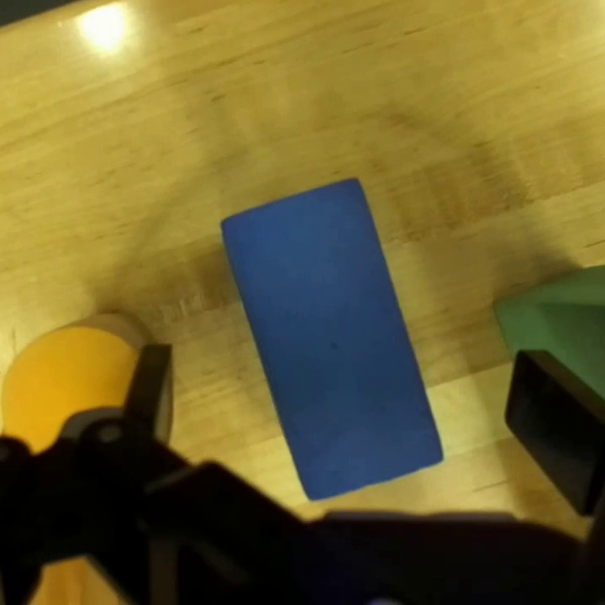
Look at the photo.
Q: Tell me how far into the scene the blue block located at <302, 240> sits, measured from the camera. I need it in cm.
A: 15.2 centimeters from the camera.
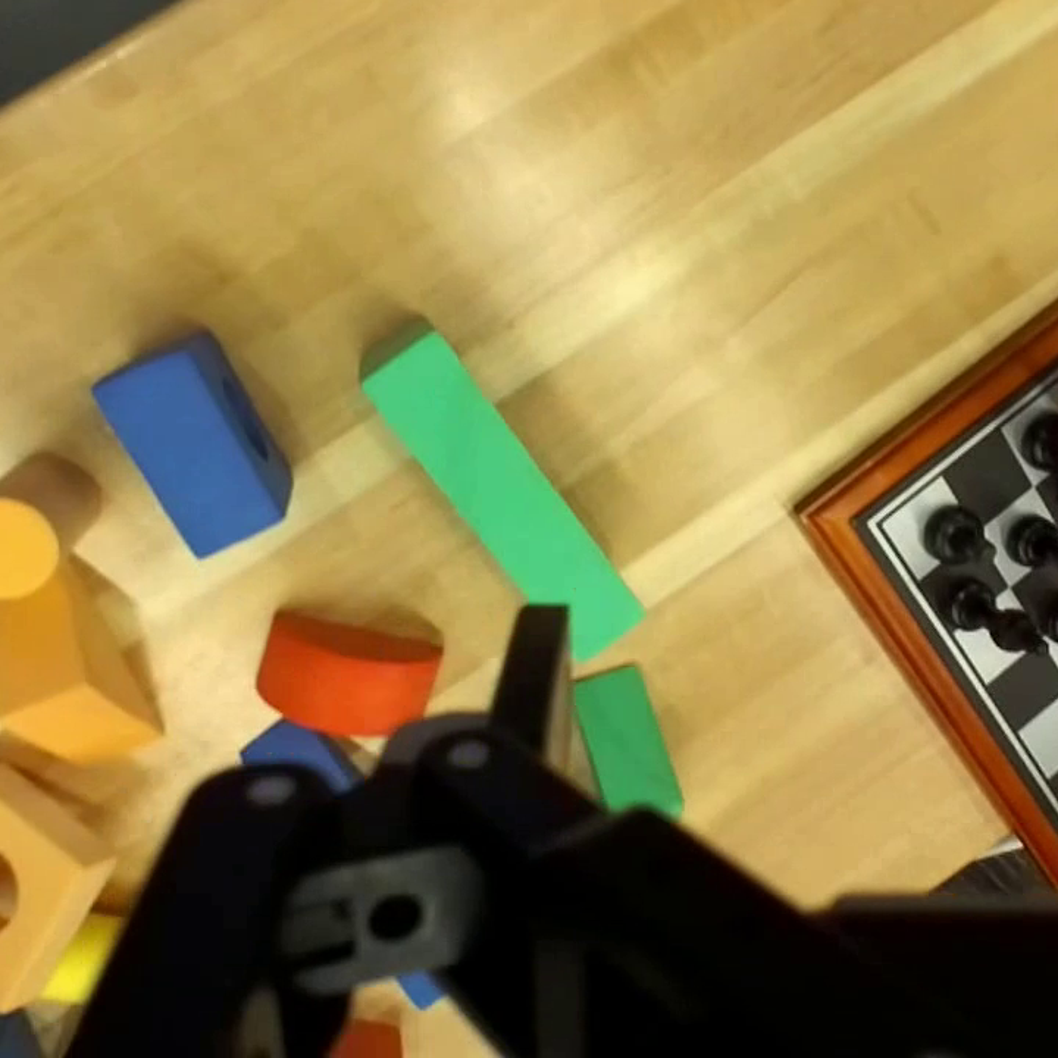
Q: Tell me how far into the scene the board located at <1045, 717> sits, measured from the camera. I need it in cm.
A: 60.9 centimeters from the camera.
